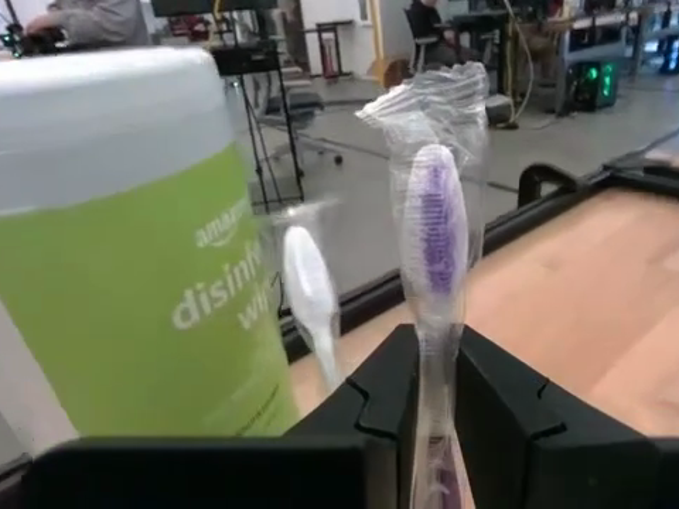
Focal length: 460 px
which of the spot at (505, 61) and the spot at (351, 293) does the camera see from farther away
spot at (505, 61)

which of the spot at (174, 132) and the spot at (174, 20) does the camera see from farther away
spot at (174, 20)

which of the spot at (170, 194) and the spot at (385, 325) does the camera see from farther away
spot at (385, 325)

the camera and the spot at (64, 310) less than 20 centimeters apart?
yes

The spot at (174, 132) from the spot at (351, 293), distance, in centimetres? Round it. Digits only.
25

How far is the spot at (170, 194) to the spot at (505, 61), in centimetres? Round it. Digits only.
501

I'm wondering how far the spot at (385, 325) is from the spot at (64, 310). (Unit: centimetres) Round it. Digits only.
25

